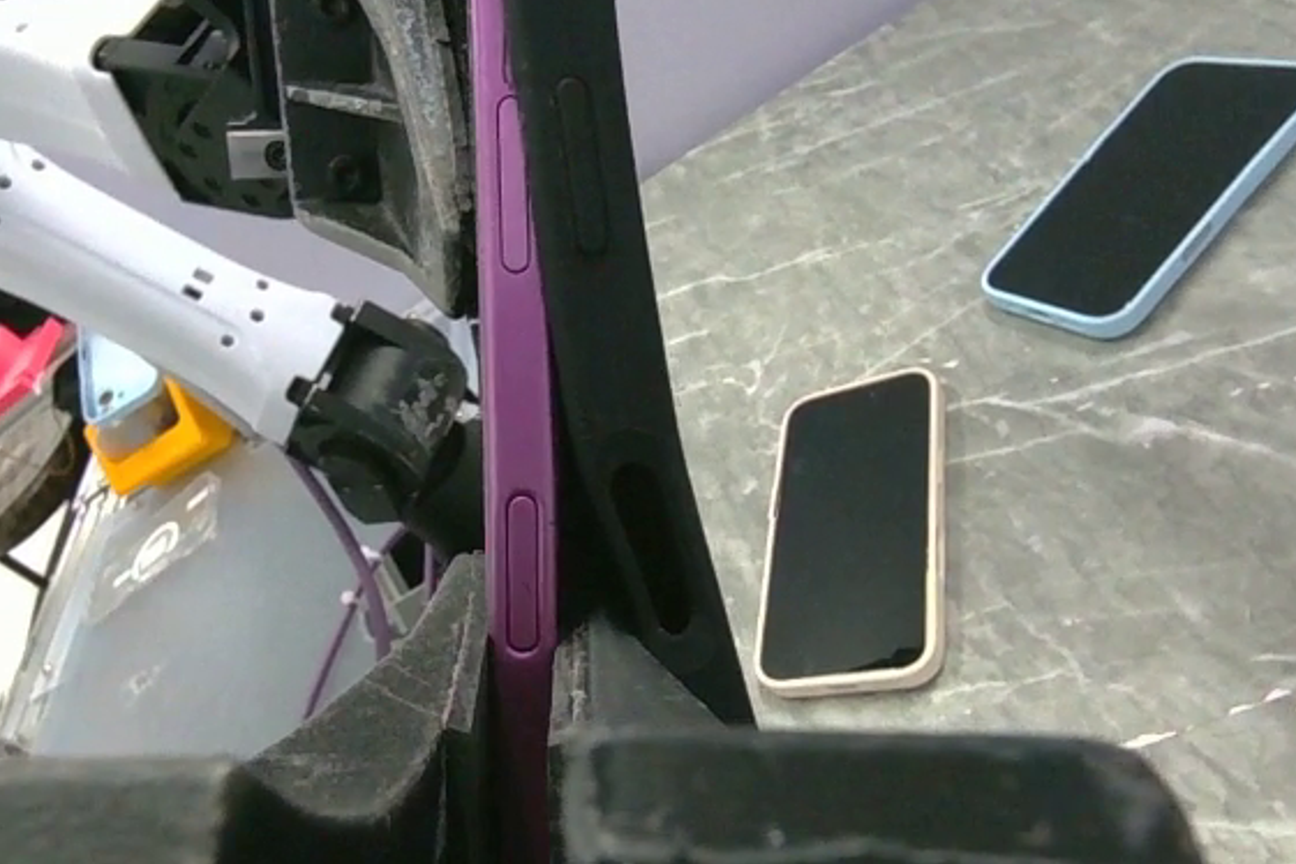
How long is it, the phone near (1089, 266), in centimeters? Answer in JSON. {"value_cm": 15.4}
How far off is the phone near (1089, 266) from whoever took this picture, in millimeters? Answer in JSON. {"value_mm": 424}
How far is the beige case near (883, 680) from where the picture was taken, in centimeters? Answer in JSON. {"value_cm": 37.2}
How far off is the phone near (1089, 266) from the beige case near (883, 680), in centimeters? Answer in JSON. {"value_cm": 20.1}
